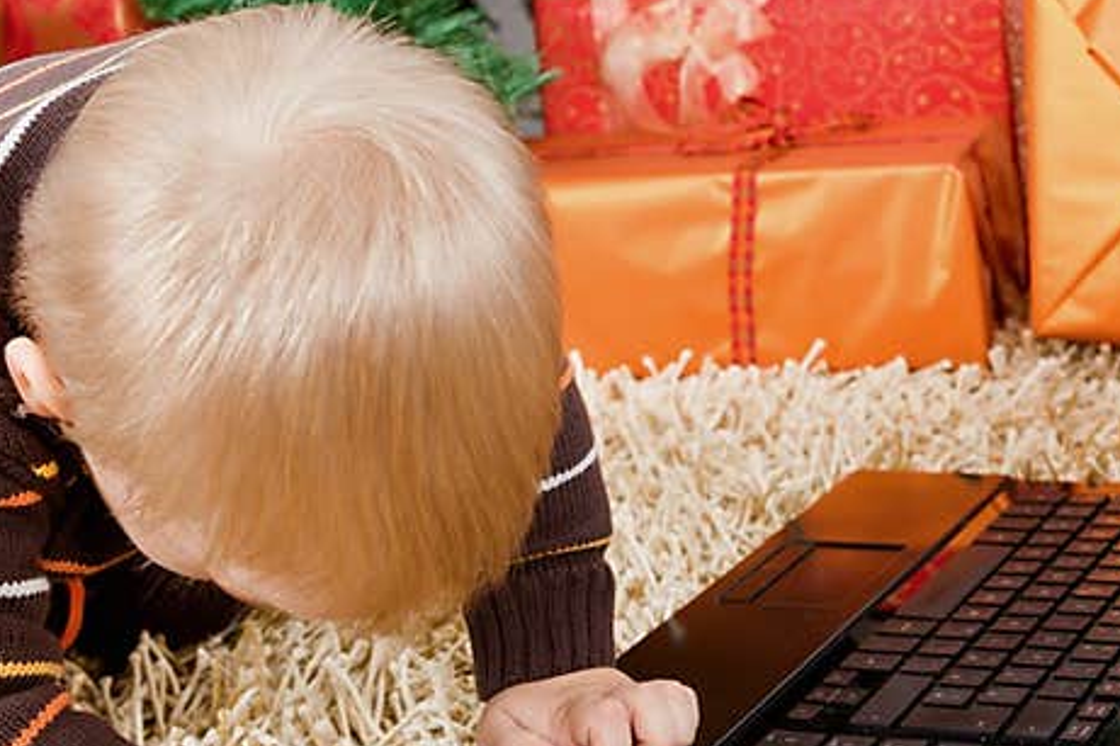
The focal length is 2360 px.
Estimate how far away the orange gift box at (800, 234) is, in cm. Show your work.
Endpoints: (555, 237), (1006, 219)
Real size ≈ 29.0 cm
Size in the image = sqrt((1006 - 555)^2 + (237 - 219)^2) = 451 px
Depth = focal length * real size / size in the image = 2360 * 29.0 / 451 = 151.8 cm
